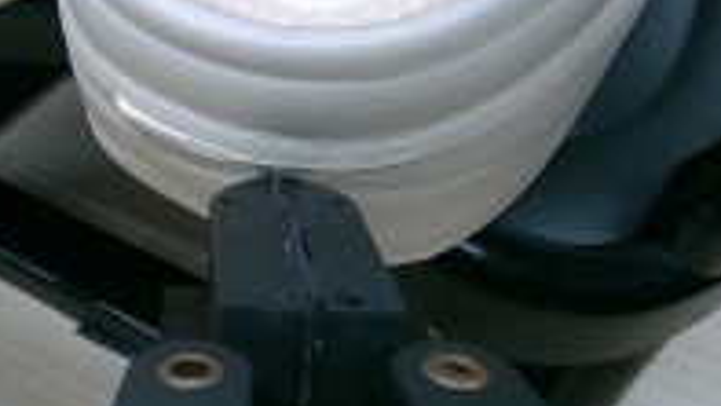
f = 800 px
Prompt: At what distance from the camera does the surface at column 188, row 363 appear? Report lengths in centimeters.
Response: About 7.1 cm from the camera.

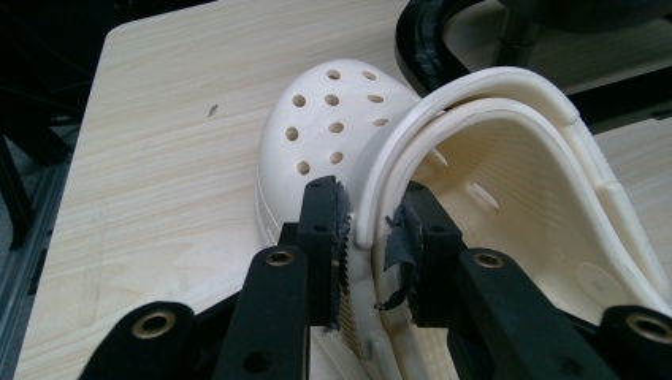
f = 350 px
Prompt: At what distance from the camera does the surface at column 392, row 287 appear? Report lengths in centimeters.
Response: About 8.4 cm from the camera.

